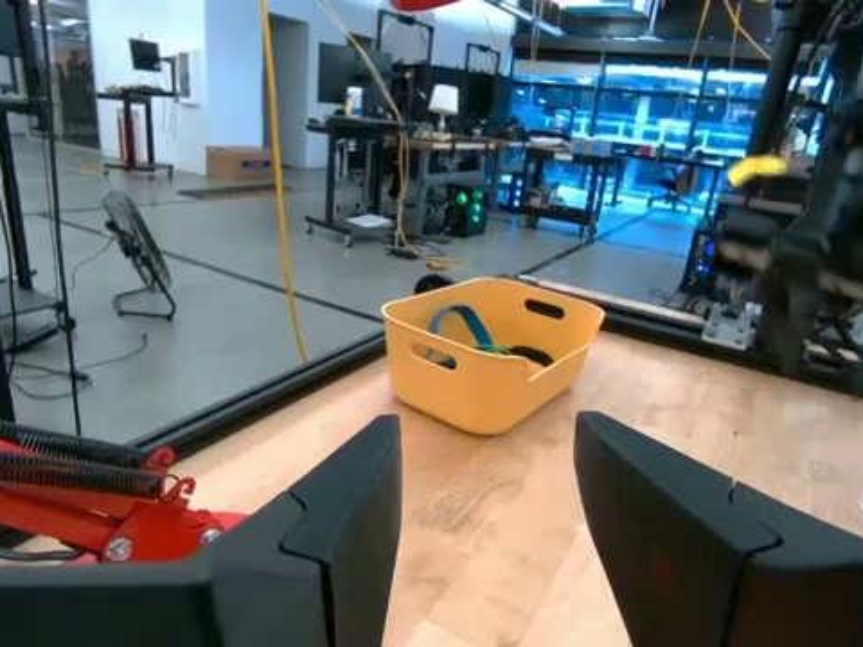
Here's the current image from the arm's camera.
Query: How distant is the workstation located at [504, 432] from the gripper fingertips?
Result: 374 mm.
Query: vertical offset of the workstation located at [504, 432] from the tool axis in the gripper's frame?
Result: Down by 185 mm.
